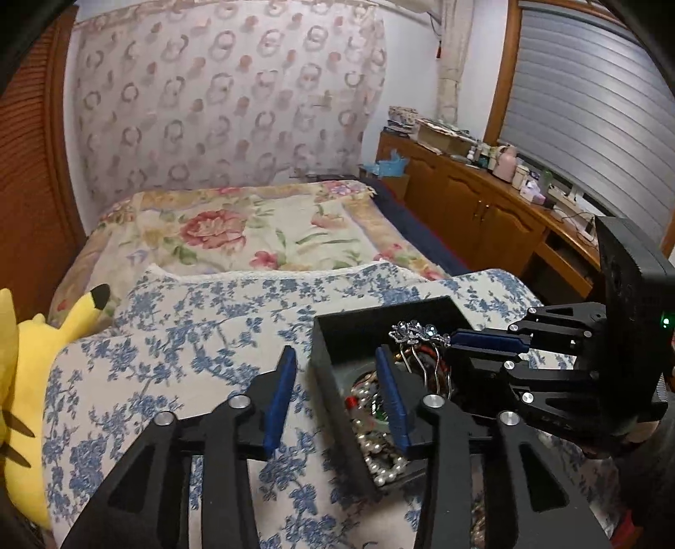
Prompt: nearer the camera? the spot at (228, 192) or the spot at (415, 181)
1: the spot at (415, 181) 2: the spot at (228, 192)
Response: 2

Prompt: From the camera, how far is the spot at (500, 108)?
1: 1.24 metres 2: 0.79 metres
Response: 1

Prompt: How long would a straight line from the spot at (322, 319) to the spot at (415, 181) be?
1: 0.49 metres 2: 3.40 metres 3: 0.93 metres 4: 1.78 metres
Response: 4

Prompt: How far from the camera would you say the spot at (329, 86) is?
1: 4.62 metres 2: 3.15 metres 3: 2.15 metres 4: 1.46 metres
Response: 4

